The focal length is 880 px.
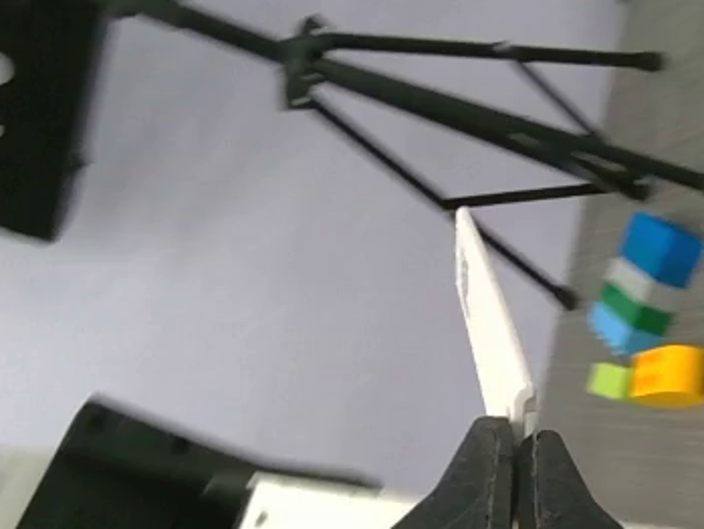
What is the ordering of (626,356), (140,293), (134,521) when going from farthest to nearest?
(140,293)
(626,356)
(134,521)

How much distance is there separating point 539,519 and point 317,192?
75.0 cm

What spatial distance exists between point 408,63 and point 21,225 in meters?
0.377

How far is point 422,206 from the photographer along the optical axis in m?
0.864

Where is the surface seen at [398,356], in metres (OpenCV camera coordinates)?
(0.047, 0.088, 0.845)

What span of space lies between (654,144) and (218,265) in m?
0.396

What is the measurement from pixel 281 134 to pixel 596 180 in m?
0.295

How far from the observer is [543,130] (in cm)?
61.2

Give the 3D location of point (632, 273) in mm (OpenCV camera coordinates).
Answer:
(212, 6, 637)

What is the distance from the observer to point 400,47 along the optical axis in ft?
2.275

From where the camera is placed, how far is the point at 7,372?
30.06 inches

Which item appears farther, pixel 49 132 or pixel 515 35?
pixel 515 35

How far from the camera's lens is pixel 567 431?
727mm

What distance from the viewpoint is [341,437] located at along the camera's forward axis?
2.707ft

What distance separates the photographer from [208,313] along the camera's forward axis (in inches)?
31.76

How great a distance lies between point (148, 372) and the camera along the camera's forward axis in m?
0.790

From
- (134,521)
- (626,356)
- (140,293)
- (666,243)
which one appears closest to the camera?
(134,521)

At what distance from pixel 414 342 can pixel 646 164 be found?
12.83 inches

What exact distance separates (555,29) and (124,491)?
0.735m

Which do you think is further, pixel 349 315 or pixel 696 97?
pixel 349 315

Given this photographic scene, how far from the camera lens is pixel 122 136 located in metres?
0.801

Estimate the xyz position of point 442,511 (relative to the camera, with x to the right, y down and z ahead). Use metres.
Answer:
(0.011, 0.029, 0.102)

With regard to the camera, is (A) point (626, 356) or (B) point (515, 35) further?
(B) point (515, 35)
